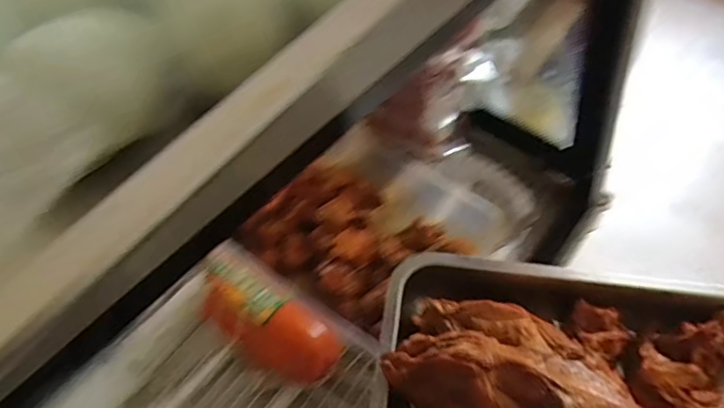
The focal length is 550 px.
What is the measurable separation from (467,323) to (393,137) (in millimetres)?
414

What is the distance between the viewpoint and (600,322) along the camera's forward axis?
1.530ft

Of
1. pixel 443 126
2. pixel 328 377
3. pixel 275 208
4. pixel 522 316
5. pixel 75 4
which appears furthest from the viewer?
pixel 443 126

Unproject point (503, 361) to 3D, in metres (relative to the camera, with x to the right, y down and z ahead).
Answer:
(0.097, 0.108, 0.377)

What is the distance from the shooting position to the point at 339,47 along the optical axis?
0.163m

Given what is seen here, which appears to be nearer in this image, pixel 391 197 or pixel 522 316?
pixel 522 316

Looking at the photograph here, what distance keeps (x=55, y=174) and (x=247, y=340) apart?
0.482m

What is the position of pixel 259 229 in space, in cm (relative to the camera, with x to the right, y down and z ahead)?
(-12.6, 3.2, 67.8)

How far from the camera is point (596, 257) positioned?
195.6cm

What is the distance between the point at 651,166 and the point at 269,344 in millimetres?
1763

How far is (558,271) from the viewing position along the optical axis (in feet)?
1.605

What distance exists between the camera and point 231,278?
61.9cm

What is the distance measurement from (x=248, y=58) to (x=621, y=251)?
200.9cm

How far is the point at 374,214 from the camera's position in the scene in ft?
2.298

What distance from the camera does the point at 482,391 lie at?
374 mm

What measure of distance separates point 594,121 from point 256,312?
489 mm

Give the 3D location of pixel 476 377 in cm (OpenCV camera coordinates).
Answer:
(7.8, 11.9, 37.6)

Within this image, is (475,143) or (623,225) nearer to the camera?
(475,143)

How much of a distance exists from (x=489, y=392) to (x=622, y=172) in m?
1.813

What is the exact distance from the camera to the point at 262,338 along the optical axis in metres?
0.601

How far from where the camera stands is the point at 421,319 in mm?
479

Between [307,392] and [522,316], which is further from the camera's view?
[307,392]

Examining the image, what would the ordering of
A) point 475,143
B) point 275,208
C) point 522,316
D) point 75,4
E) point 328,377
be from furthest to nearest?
point 475,143 → point 275,208 → point 328,377 → point 522,316 → point 75,4
